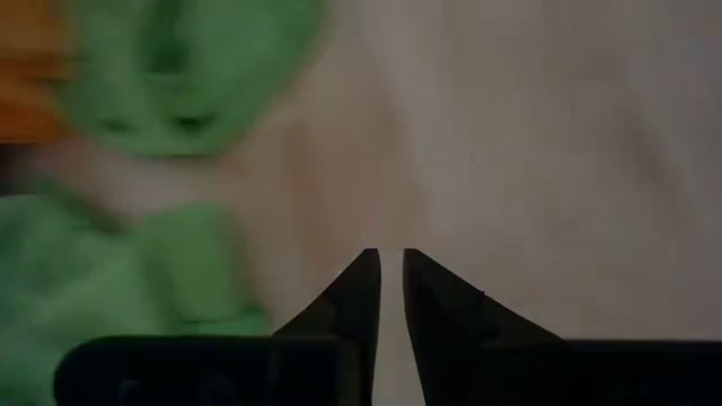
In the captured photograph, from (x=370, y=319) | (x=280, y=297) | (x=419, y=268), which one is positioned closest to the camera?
(x=370, y=319)

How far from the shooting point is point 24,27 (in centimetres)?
17.8

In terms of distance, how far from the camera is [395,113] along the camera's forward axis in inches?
6.80

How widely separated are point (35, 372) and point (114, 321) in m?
0.029

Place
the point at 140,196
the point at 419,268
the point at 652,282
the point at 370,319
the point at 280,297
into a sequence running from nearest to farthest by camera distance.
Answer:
the point at 370,319
the point at 419,268
the point at 652,282
the point at 280,297
the point at 140,196

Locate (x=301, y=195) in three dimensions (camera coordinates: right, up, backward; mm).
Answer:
(-30, 5, -177)

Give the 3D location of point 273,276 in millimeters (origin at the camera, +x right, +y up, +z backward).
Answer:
(-43, -34, -173)

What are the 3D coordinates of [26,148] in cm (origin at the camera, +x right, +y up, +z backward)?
(-21.6, 3.7, -23.2)

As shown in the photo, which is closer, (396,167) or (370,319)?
(370,319)

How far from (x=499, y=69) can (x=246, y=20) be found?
12.1cm

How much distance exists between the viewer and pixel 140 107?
6.77 inches

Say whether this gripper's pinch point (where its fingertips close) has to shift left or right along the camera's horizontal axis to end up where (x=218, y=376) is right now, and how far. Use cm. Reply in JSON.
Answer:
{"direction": "left", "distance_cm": 2.4}

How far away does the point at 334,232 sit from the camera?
0.170 meters

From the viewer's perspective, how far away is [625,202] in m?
0.142

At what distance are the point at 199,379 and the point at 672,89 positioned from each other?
190mm

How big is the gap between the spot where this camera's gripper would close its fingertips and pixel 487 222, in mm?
62

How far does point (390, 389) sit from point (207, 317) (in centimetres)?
8.3

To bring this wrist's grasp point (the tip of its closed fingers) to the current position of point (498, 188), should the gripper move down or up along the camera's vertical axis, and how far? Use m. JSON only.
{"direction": "up", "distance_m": 0.026}

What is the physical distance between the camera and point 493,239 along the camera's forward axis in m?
0.152

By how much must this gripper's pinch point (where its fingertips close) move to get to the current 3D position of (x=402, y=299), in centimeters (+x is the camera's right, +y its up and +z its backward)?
(0.6, -2.1, -4.7)

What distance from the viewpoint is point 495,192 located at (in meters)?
0.155

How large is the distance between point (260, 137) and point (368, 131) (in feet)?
0.189

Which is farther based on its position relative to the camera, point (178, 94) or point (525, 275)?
point (178, 94)

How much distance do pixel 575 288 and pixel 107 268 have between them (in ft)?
0.628

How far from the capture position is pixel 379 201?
0.167 meters

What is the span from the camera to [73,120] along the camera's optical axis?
21.9cm

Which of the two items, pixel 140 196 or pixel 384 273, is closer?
pixel 384 273
